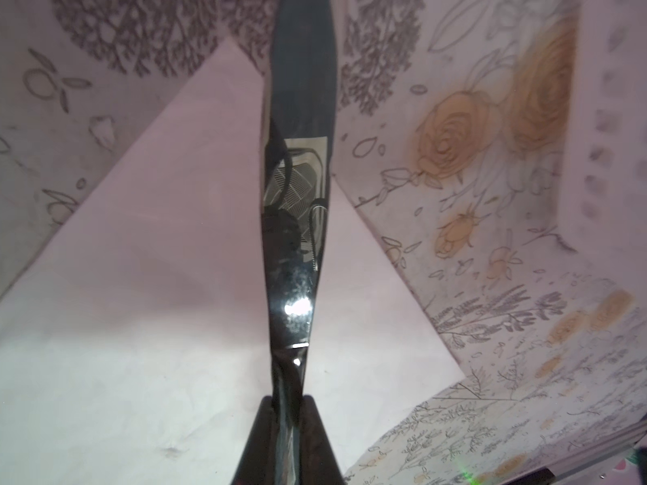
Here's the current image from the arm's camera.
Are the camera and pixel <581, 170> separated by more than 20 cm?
No.

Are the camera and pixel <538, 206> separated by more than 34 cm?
No.

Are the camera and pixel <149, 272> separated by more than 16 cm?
No.

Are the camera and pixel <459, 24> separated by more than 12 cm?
No.

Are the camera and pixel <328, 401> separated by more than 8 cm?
Yes.

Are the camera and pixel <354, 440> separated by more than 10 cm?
Yes.

